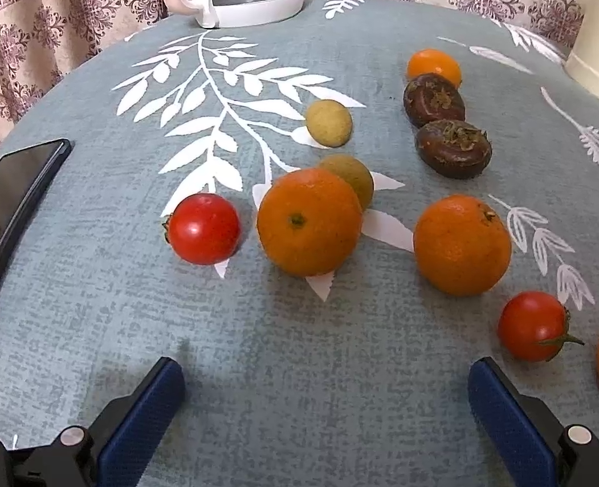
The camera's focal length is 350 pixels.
| the tablecloth at (327, 432) vs the surface at (158, 197) closest | The tablecloth at (327, 432) |
| sensor-to-surface at (175, 115) distance | 8.5 in |
| foreground pick, the surface at (449, 28) vs the surface at (455, 235) | The surface at (455, 235) |
| the surface at (185, 161) depth | 7.3 in |
